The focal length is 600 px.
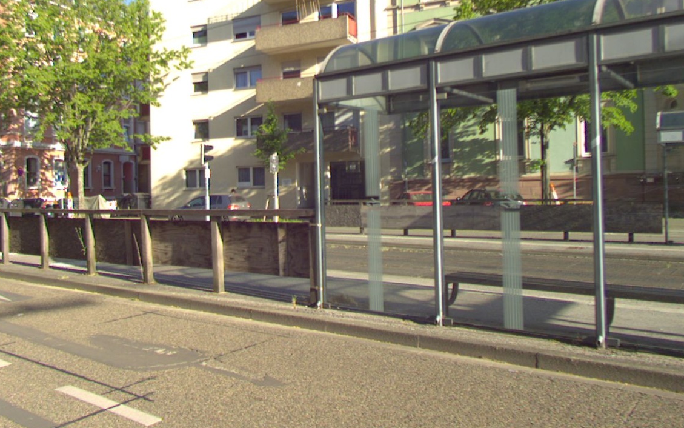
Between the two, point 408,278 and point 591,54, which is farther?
point 408,278

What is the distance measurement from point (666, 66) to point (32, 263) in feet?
32.9

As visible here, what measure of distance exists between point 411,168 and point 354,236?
13.5m

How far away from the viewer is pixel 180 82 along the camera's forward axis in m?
34.9

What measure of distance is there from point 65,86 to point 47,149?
1390 centimetres

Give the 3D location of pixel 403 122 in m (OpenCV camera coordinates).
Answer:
(2.97, -4.42, 30.71)

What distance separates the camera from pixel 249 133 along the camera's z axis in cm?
3365

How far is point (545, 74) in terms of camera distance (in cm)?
684

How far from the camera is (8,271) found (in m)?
9.66

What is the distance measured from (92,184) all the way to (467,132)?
30793mm

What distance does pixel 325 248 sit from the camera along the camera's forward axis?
6681mm

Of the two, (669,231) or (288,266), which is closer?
(288,266)

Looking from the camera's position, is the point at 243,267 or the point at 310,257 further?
the point at 243,267

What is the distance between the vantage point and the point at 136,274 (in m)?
9.09

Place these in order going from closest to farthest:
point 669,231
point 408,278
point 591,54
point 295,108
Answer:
point 591,54 → point 408,278 → point 669,231 → point 295,108

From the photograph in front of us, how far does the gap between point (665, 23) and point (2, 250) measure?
10.7m

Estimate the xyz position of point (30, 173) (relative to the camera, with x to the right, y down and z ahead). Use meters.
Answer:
(-22.44, -2.82, 41.00)

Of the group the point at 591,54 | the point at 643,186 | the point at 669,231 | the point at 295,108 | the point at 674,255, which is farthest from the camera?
the point at 295,108

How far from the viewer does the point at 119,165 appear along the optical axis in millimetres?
49225

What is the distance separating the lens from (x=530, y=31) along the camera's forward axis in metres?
5.40

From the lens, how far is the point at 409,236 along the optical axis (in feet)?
56.4

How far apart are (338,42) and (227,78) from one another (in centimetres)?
2835

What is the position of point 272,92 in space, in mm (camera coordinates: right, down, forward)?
(-3620, -6185, 31263)
